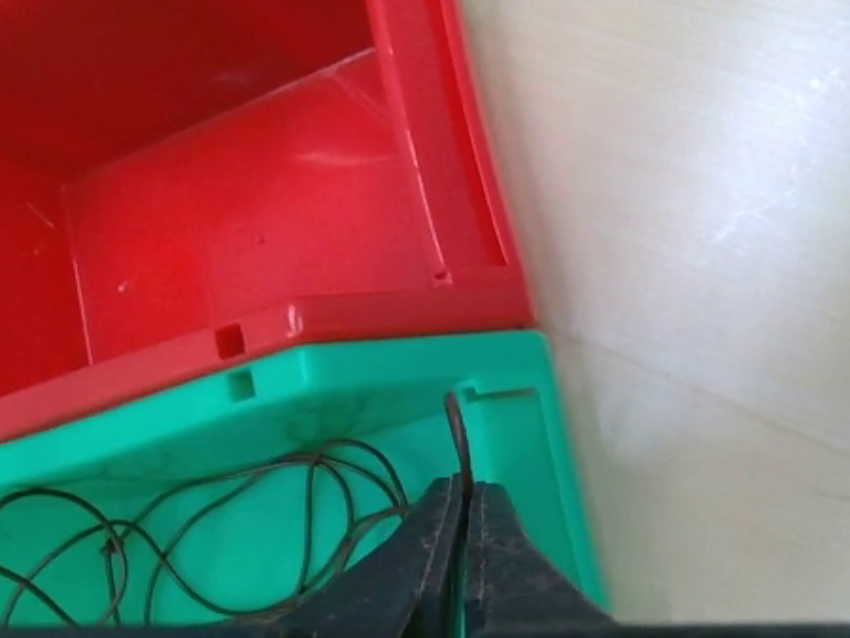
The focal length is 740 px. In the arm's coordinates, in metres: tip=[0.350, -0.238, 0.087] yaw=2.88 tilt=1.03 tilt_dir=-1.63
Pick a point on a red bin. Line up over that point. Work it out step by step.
Red bin: at (176, 165)
Going straight down, the gripper lands at: (517, 492)
Offset right in the picture ≈ -0.131 m
Offset up in the picture ≈ 0.114 m
Picture right, in the arm's axes = (cos(yaw), sin(yaw)) = (cos(2.88), sin(2.88)) = (-0.966, 0.259)
Picture up, in the arm's axes = (-sin(yaw), cos(yaw)) = (-0.259, -0.966)
Move = offset right × picture right + offset up × picture up = -0.131 × (-0.966, 0.259) + 0.114 × (-0.259, -0.966) = (0.097, -0.144) m
Goal = tip + move = (0.350, -0.238) + (0.097, -0.144) = (0.447, -0.382) m
Distance to move = √(0.097² + (-0.144)²) = 0.174 m
Lined up already (within 0.02 m)? 0.174 ≥ 0.02, so no
